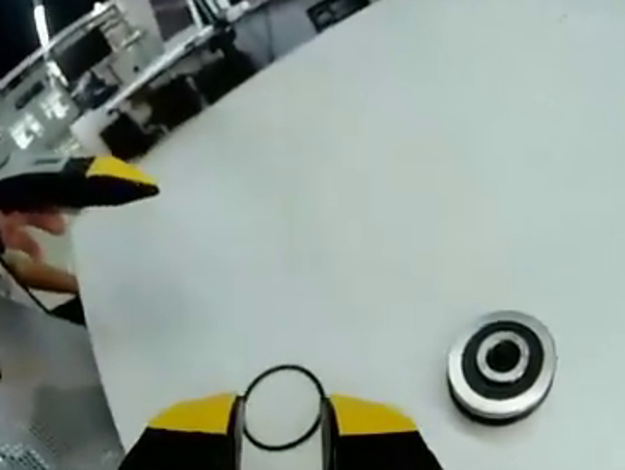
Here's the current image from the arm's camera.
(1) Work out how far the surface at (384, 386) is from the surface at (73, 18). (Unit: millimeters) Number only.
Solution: 5726
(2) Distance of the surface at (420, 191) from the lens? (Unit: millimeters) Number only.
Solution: 221
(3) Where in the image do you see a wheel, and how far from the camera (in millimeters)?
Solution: (501, 369), 110 mm
